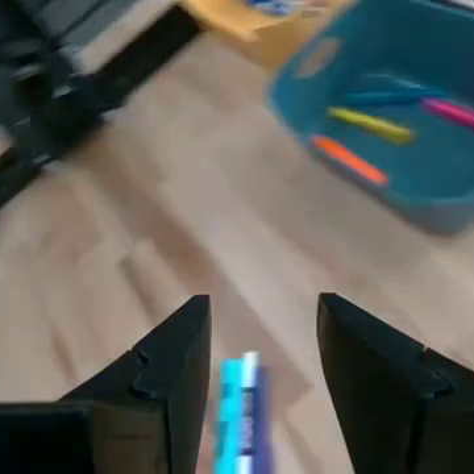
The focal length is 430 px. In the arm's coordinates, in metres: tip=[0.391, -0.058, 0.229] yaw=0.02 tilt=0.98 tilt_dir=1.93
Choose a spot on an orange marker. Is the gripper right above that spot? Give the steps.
Orange marker: pixel (327, 144)
Spot straight below the gripper: (398, 424)
Gap right in the image ~ -0.011 m
Gap up in the image ~ 0.220 m
Image right, in the arm's axes = (cos(yaw), sin(yaw)) = (cos(0.02), sin(0.02)) = (1.000, 0.020)
Image up, in the arm's axes = (-sin(yaw), cos(yaw)) = (-0.020, 1.000)
Move = gap right * image right + gap up * image up = -0.011 * (1.000, 0.020) + 0.220 * (-0.020, 1.000) = (-0.015, 0.220) m
Goal = tip + move = (0.391, -0.058) + (-0.015, 0.220) = (0.376, 0.162) m
Distance to move = sqrt((-0.015)**2 + 0.220**2) = 0.221 m
Lined up (within 0.02 m)? 0.221 >= 0.02, so no
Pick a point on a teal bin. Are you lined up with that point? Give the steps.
Teal bin: pixel (399, 45)
Spot straight below the gripper: (398, 424)
Gap right in the image ~ 0.068 m
Gap up in the image ~ 0.315 m
Image right, in the arm's axes = (cos(yaw), sin(yaw)) = (cos(0.02), sin(0.02)) = (1.000, 0.020)
Image up, in the arm's axes = (-sin(yaw), cos(yaw)) = (-0.020, 1.000)
Move = gap right * image right + gap up * image up = 0.068 * (1.000, 0.020) + 0.315 * (-0.020, 1.000) = (0.062, 0.316) m
Goal = tip + move = (0.391, -0.058) + (0.062, 0.316) = (0.453, 0.258) m
Distance to move = sqrt(0.062**2 + 0.316**2) = 0.322 m
Lined up (within 0.02 m)? 0.322 >= 0.02, so no
